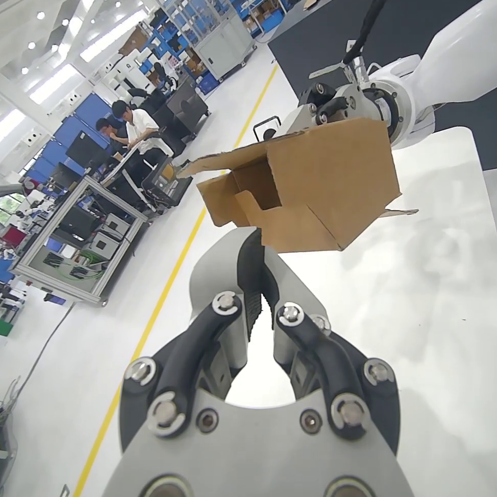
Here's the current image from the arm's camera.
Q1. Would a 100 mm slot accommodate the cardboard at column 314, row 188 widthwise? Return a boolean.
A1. true

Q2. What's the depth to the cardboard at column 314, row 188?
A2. around 15.4 cm

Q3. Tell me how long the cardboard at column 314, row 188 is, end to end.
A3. around 15.4 cm

